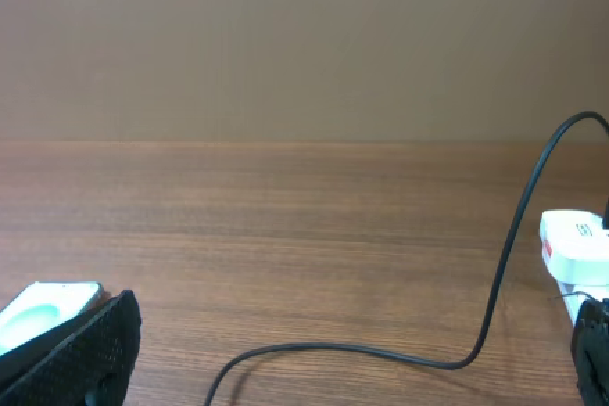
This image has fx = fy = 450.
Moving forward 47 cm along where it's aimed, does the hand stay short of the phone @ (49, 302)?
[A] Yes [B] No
B
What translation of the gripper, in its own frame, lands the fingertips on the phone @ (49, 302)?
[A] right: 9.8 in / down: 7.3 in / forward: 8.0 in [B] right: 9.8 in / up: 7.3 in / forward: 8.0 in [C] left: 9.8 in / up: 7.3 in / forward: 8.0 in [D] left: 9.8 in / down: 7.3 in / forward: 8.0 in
D
